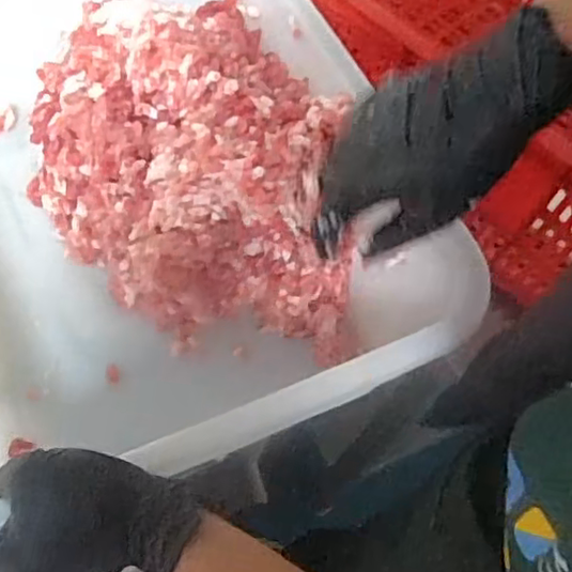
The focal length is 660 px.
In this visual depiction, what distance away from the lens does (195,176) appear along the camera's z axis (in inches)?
18.53

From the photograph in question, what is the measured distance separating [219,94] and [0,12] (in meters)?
0.22

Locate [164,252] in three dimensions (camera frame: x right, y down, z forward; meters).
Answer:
(-0.089, -0.023, 0.477)

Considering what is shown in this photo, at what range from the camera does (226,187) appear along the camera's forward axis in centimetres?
47.0

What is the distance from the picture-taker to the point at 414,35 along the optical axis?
0.66m

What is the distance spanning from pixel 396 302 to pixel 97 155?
0.25 m

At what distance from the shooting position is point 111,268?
1.706ft

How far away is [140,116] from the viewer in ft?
1.70

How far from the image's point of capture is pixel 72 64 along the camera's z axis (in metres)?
0.53

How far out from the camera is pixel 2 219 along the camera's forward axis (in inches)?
21.93

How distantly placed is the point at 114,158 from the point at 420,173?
9.60 inches

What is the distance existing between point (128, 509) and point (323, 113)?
1.013 ft

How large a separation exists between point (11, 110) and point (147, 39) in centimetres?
17.4

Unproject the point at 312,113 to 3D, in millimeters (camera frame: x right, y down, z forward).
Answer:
(14, -115, 491)

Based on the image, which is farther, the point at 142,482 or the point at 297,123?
the point at 297,123

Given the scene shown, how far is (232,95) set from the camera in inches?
19.69

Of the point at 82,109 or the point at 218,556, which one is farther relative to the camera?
the point at 82,109

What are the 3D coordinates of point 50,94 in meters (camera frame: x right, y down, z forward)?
(-0.189, -0.151, 0.534)

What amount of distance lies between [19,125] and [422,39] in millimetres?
368

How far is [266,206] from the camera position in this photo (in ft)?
1.57
